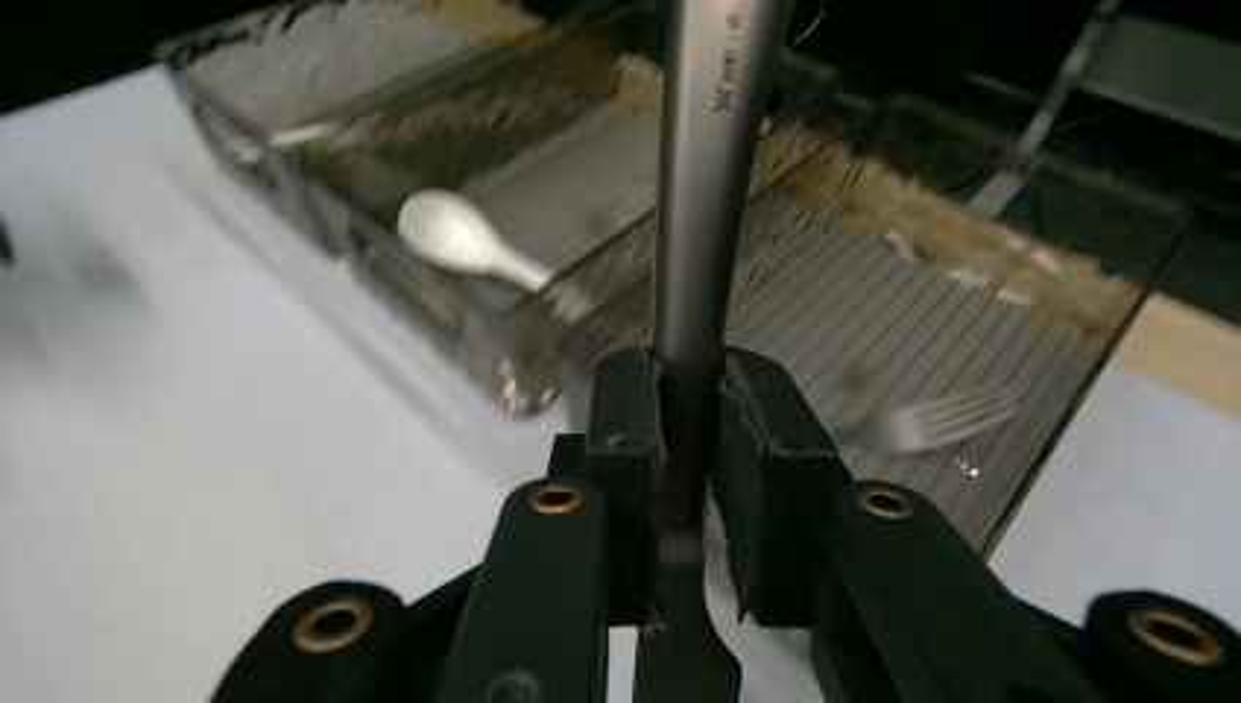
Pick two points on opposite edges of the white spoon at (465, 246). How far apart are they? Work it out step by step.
Physical size ≈ 8.0 cm
Endpoints: (408, 199), (514, 286)
Size in the image = √((514 - 408)² + (286 - 199)²) = 137 px
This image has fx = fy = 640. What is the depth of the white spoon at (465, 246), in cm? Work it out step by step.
Distance = focal length × physical size / size in the image = 640 × 8.0 / 137 = 37.4 cm
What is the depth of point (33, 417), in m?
0.308
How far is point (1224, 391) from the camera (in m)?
0.328
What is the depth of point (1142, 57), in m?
1.216
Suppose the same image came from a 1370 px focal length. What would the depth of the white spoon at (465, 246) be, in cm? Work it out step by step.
Distance = focal length × physical size / size in the image = 1370 × 8.0 / 137 = 80.0 cm
